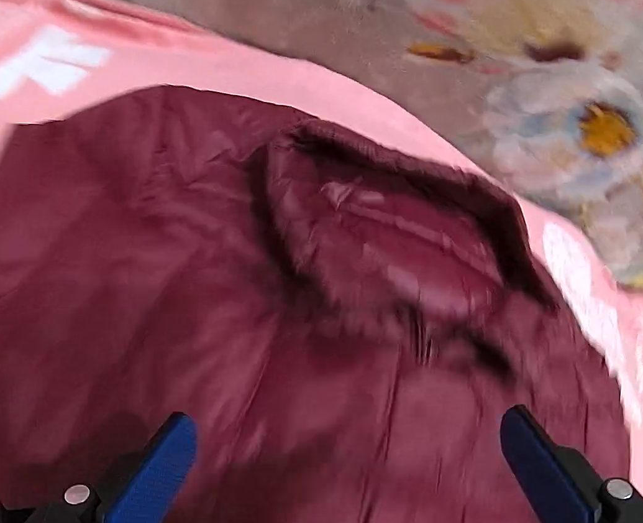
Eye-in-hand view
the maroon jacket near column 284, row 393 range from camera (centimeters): 17
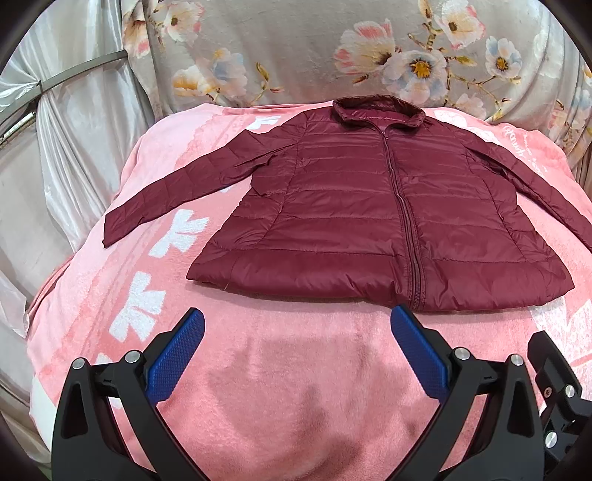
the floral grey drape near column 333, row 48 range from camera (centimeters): 44
